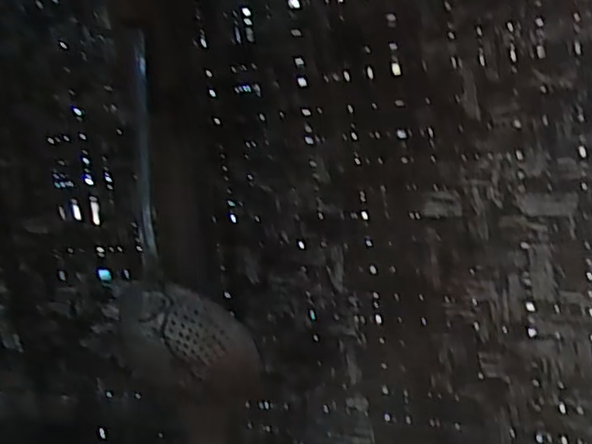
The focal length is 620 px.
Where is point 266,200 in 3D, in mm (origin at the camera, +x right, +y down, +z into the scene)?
(-40, -29, 839)

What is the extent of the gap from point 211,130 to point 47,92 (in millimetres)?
270

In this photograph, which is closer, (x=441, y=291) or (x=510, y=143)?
(x=510, y=143)

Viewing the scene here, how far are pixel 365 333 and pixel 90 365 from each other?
0.51 metres

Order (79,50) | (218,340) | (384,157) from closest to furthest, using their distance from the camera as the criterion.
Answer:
(218,340) < (384,157) < (79,50)

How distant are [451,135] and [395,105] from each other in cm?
7.6

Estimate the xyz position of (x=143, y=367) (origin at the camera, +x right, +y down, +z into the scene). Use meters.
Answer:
(-0.226, 0.216, 0.922)

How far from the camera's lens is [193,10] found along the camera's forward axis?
809 mm

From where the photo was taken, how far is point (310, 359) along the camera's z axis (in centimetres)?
87.0

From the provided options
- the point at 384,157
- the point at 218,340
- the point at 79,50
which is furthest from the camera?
the point at 79,50

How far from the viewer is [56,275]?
0.97 meters

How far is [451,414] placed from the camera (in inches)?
31.70

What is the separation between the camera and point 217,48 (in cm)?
81.8

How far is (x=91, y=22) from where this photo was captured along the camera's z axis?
85.7 centimetres

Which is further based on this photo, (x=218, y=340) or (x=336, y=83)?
(x=336, y=83)

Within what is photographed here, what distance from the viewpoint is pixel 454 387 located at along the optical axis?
2.612ft

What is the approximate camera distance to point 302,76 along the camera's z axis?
0.79 metres

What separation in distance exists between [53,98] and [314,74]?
39.6 cm

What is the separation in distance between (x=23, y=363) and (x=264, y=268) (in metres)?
0.48

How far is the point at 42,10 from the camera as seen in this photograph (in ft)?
2.88

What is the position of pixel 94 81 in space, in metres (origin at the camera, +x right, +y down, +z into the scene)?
(-0.285, -0.198, 0.877)

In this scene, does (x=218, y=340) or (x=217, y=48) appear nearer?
(x=218, y=340)

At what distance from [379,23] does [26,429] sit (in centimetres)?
85.0
